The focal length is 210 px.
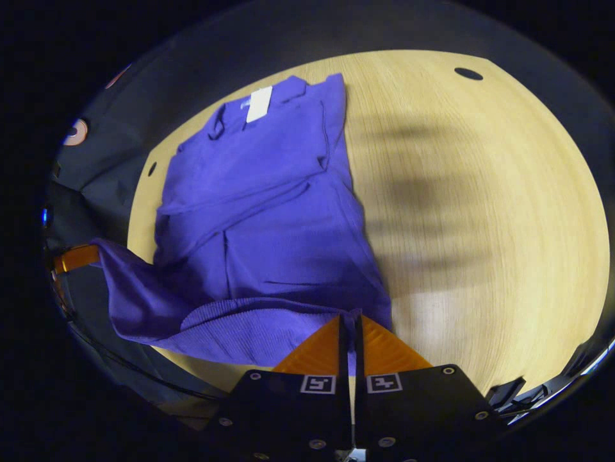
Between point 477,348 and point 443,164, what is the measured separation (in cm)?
21.7

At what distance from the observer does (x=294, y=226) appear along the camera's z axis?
0.22 metres

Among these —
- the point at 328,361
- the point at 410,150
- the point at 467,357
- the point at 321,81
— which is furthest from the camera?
the point at 321,81

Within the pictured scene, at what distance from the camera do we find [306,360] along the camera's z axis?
8.7 centimetres

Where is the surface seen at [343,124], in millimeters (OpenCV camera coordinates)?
(38, -150, 221)

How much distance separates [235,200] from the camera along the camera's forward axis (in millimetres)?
251

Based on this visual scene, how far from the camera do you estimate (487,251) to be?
13.4 centimetres

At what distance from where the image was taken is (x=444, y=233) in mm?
156

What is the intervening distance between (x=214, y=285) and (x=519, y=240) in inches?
14.19

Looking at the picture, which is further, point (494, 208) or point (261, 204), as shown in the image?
point (261, 204)

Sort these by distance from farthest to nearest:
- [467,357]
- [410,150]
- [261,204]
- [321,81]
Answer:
[321,81] → [261,204] → [410,150] → [467,357]

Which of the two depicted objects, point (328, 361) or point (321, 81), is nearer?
point (328, 361)

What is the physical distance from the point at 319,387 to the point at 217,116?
0.47 metres

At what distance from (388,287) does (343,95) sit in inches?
11.19

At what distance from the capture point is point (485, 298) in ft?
0.41

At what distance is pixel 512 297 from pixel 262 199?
0.29 metres

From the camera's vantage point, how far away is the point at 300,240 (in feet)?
0.69

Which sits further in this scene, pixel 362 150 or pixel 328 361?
pixel 362 150

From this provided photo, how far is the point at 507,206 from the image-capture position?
0.13 m

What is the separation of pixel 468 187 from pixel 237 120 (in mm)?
387

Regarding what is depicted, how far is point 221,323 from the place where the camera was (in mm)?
176

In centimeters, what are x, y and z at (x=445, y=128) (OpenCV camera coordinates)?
(15.4, -14.2, 17.3)

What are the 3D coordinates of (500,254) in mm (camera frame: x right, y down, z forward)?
(177, 24, 127)
